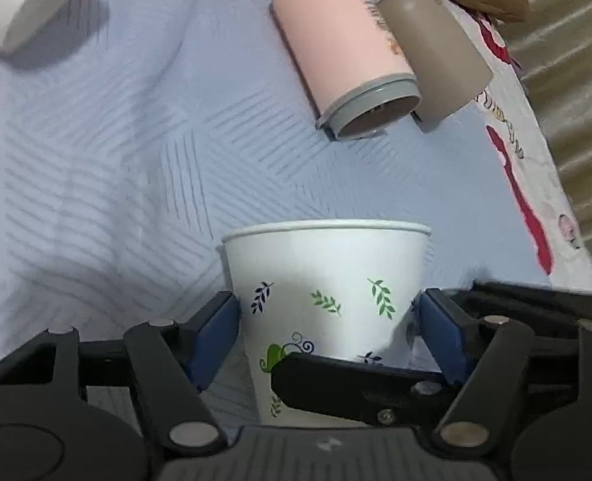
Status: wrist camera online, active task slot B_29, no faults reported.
please estimate depth for pixel <130, 94>
Answer in millimetres. -> Around 190 millimetres
Pixel <87, 128> vs the point near <435, 53>: is the first one nearer the camera? Return a boolean. -> True
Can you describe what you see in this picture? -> My black gripper is around a white paper cup with a leaf pattern, above a pale blue patterned cloth where a pink cylindrical container and a few other items lie.
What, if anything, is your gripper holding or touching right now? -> It is holding a white paper cup with a leaf print.
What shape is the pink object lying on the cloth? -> It is roughly cylindrical.
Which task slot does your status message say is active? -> B_29
Distance to pixel <395, 173> exceeds distance to the pink cup near <338, 39> by how much, in millimetres? -> Around 77 millimetres
Say the depth of the pale blue bedspread near <10, 182>. Answer in millimetres. -> Around 146 millimetres
